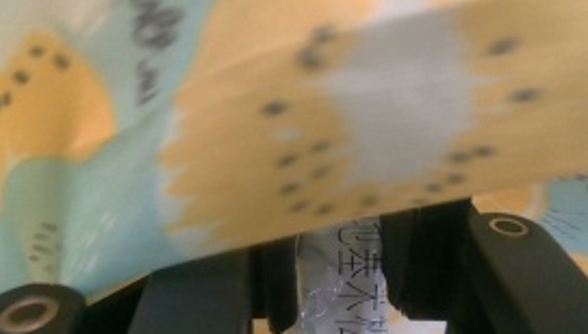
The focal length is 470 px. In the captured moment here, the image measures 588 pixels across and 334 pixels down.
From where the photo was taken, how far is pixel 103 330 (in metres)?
0.062

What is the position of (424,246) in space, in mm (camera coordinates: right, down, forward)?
(21, 13, 74)

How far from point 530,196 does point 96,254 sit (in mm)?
151

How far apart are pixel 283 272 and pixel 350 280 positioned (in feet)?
0.056

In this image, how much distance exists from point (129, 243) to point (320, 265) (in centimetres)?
3.7

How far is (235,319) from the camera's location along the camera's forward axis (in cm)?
5.5

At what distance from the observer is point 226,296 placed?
0.195 ft

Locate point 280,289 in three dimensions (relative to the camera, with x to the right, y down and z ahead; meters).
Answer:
(-0.002, 0.020, 0.077)

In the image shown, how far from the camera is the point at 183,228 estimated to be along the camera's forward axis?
0.066 meters

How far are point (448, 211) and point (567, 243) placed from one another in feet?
0.398

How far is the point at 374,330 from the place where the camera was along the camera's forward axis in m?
0.086

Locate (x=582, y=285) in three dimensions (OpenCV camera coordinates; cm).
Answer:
(3.7, 1.5, 5.9)

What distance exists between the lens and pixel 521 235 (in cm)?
7.0

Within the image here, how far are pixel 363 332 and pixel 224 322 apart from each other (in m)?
0.039

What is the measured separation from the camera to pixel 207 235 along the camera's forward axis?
6.7 centimetres

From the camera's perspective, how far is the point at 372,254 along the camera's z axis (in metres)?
0.087

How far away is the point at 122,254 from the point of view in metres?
0.067

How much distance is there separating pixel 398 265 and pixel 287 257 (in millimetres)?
19
